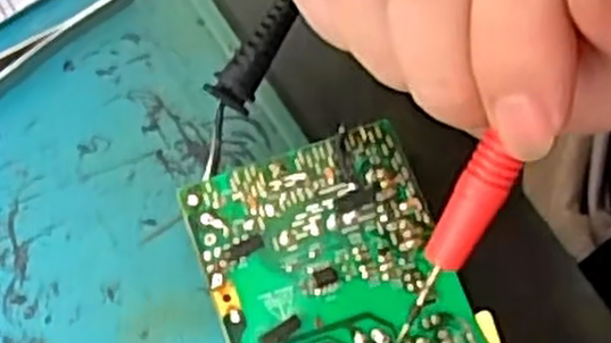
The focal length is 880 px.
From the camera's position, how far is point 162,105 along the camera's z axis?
0.25 m

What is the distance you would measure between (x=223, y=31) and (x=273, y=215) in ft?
0.22

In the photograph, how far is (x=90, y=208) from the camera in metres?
0.23

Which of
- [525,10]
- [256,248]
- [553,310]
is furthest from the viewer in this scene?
[553,310]

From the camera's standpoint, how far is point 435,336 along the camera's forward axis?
210mm

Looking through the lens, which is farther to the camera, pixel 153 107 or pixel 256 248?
pixel 153 107

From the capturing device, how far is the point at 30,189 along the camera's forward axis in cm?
23.5

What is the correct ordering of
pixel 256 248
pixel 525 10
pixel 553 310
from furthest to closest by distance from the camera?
1. pixel 553 310
2. pixel 256 248
3. pixel 525 10

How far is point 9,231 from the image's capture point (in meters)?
0.23

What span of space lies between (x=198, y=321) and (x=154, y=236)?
2.6cm

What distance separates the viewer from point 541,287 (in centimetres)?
24.3

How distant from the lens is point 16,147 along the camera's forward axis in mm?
239

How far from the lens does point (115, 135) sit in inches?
9.54

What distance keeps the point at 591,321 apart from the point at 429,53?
10.4 centimetres

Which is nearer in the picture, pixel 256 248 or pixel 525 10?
pixel 525 10

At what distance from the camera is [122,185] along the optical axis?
0.24m

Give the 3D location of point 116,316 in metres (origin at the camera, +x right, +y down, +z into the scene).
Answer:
(-0.050, 0.038, 0.227)

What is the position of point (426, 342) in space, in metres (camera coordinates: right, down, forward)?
(0.027, 0.040, 0.209)

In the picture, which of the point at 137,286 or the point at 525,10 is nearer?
the point at 525,10

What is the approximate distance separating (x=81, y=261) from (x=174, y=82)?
5.8 centimetres

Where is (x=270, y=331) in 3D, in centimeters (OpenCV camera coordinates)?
(-0.9, 3.8, 20.7)

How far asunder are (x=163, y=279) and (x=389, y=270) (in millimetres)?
60
